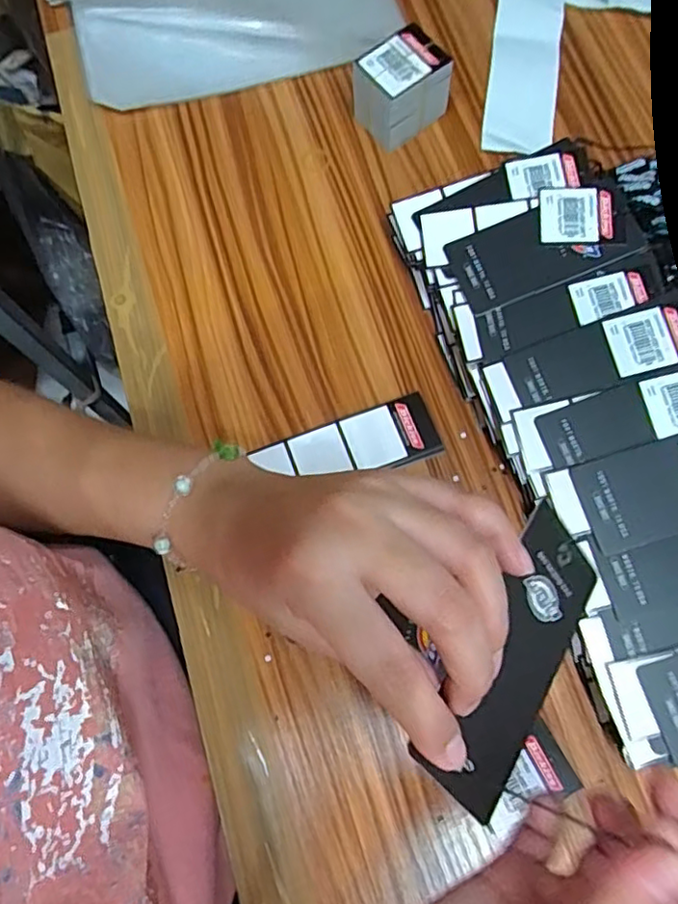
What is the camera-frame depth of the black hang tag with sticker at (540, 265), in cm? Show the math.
Edges: (455, 279), (627, 205)
True span across the view ≈ 11.0 cm
Span in pixels = √((627 − 455)² + (279 − 205)²) = 187 px
Focal length ≈ 610 px
Distance from the camera = focal length × true span ÷ span in pixels = 610 × 11.0 ÷ 187 = 35.9 cm
